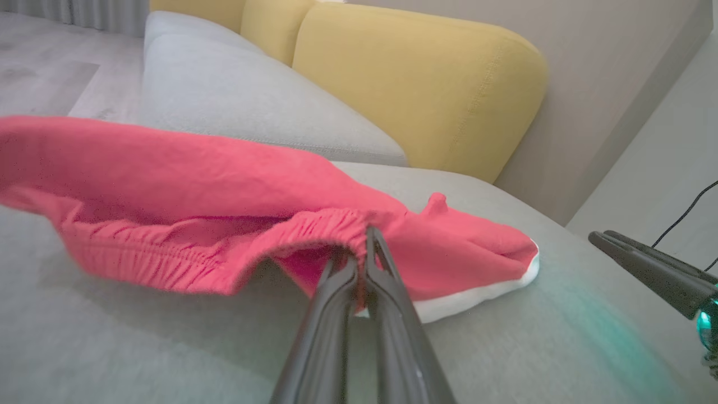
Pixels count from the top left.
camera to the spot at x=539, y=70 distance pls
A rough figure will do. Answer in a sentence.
I'd estimate 66 cm.
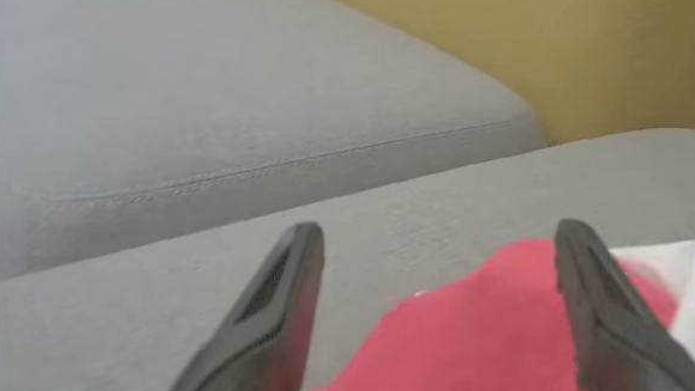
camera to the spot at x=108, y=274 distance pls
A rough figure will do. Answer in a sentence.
I'd estimate 31 cm.
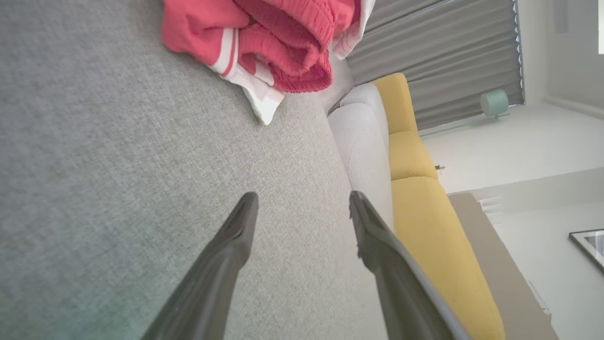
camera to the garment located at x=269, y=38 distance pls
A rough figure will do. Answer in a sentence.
I'd estimate 16 cm.
